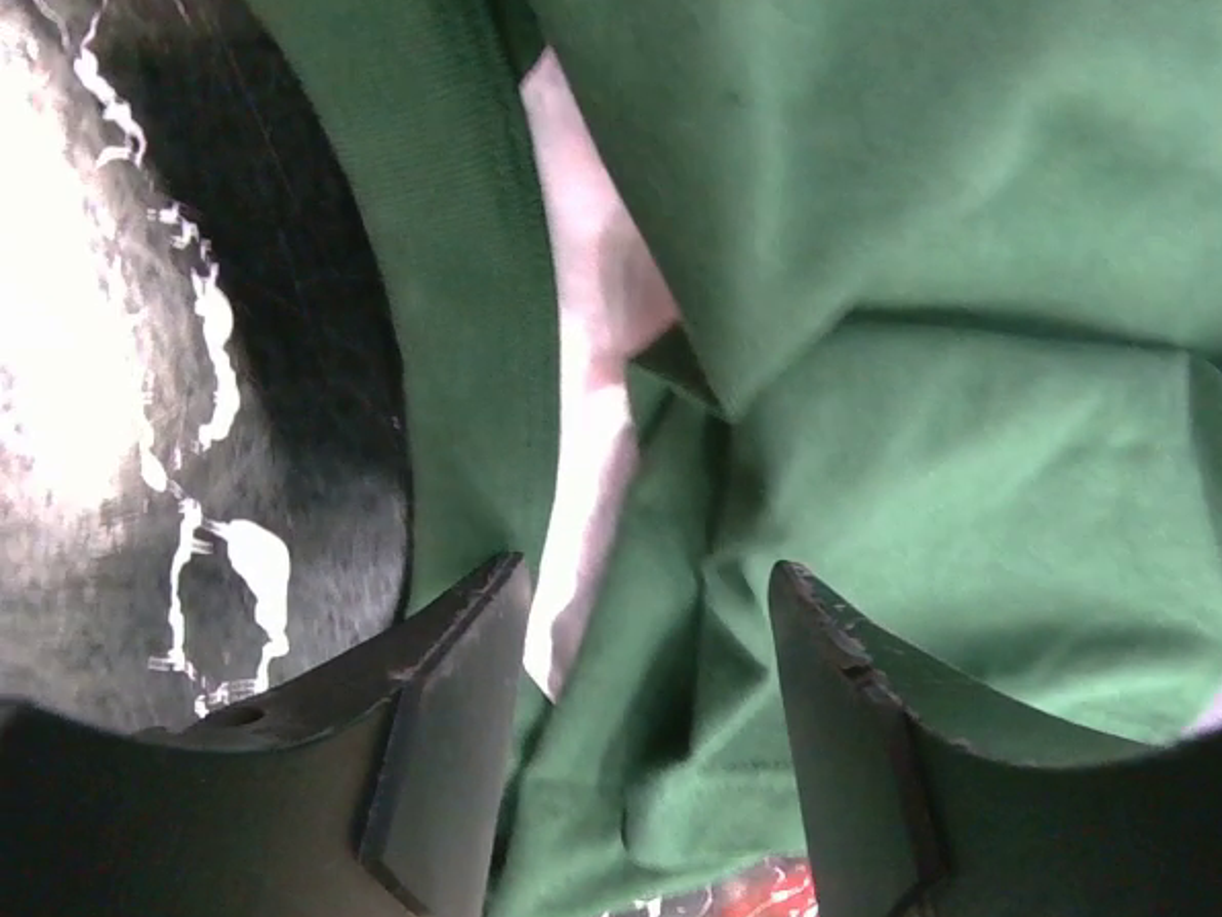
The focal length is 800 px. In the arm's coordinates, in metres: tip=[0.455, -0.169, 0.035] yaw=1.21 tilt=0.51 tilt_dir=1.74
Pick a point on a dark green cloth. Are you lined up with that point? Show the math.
Dark green cloth: pixel (976, 226)
Going straight down, the gripper lands at: (625, 539)
Error right in the image ≈ 0.068 m
Error up in the image ≈ 0.055 m
Image right, in the arm's axes = (cos(yaw), sin(yaw)) = (cos(1.21), sin(1.21)) = (0.353, 0.936)
Image up, in the arm's axes = (-sin(yaw), cos(yaw)) = (-0.936, 0.353)
Move = error right × image right + error up × image up = 0.068 × (0.353, 0.936) + 0.055 × (-0.936, 0.353) = (-0.027, 0.083) m
Target = tip + move = (0.455, -0.169) + (-0.027, 0.083) = (0.428, -0.086) m
Length of the move = √((-0.027)² + 0.083²) = 0.087 m
Lined up (within 0.02 m)? 0.087 ≥ 0.02, so no
